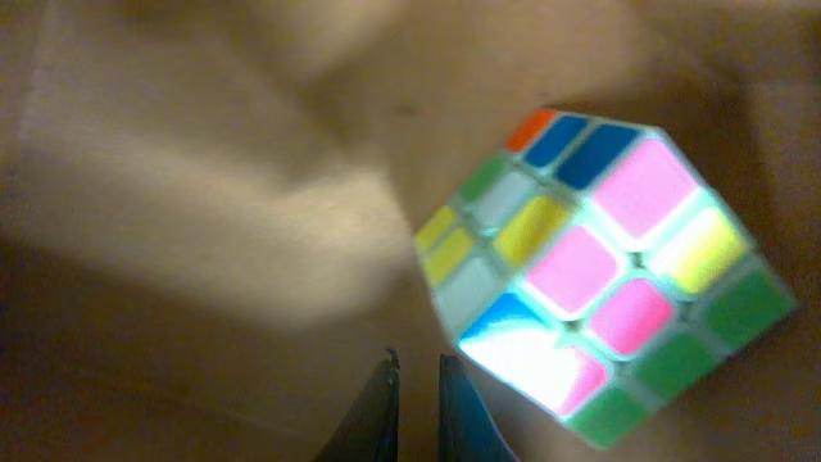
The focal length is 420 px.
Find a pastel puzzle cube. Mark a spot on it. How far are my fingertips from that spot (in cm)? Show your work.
Where the fingertips would meet: at (405, 382), depth ≈ 9.5 cm
Pastel puzzle cube: at (606, 284), depth ≈ 8.0 cm
Ahead = object depth − fingertip depth = 8.0 − 9.5 = -1.5 cm
Right of the fingertips ≈ 3.9 cm
Down from the fingertips ≈ -2.4 cm
Straight-line distance = √(ahead² + right² + down²) = √((-1.5)² + 3.9² + (-2.4)²) = 4.8 cm
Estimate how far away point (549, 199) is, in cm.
8.6
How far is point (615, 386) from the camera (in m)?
0.09
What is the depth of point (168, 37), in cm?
10.8
